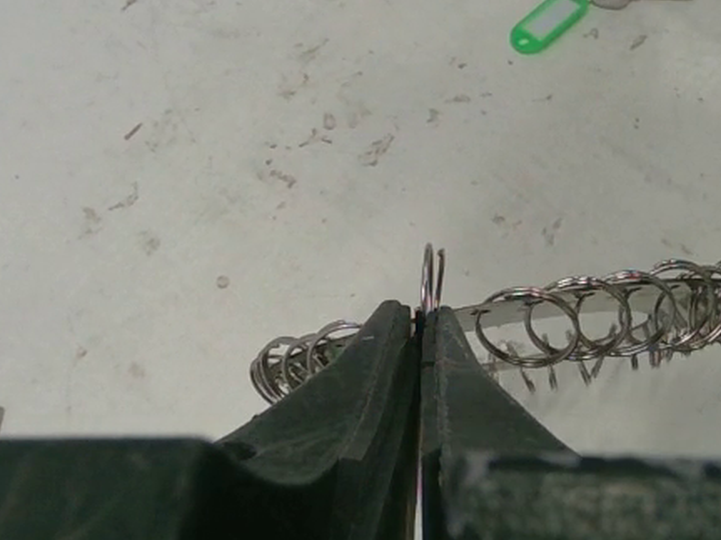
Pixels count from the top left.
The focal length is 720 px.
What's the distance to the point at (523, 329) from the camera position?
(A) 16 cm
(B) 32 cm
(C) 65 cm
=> B
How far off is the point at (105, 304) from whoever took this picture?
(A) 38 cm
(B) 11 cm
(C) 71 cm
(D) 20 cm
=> A
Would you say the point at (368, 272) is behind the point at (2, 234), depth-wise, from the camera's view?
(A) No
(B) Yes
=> A
